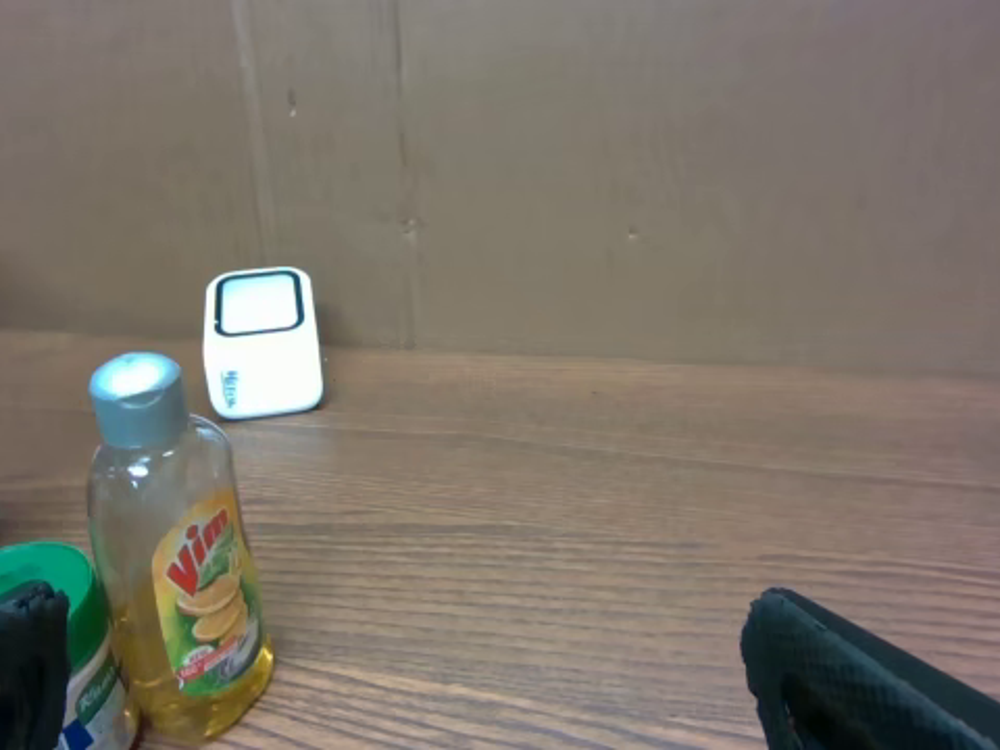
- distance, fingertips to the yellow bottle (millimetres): 182
